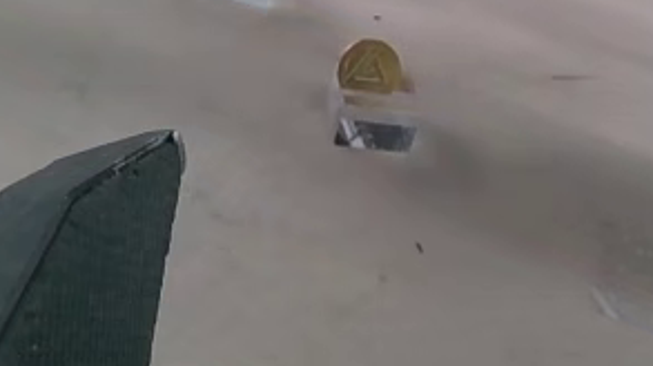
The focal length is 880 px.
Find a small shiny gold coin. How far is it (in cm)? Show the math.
Pixel: (368, 68)
Edge pixels: (339, 65), (400, 65)
Size in the image = 400 − 339 = 61 px
Actual size ≈ 2.3 cm
Distance from the camera = focal length × actual size ÷ size in the image = 880 × 2.3 ÷ 61 = 33.2 cm
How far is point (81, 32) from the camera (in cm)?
32.0
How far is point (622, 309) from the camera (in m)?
0.27
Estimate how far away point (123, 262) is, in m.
0.08
